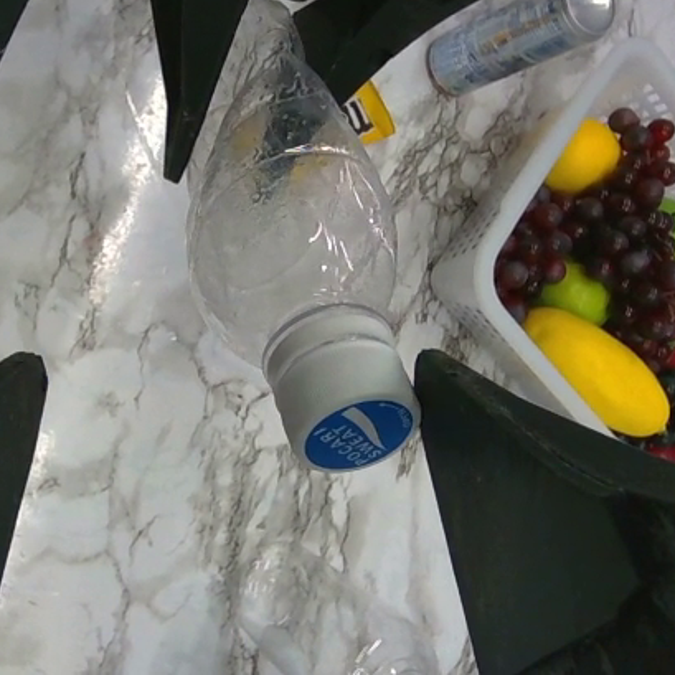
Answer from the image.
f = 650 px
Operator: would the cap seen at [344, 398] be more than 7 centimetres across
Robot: nope
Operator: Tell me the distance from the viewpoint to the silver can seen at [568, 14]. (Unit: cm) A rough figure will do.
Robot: Its depth is about 41 centimetres.
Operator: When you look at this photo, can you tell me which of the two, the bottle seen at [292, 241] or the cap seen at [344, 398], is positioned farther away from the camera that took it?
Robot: The bottle is deeper.
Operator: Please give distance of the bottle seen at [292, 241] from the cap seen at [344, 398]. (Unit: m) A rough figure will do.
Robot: They're about 0.05 metres apart.
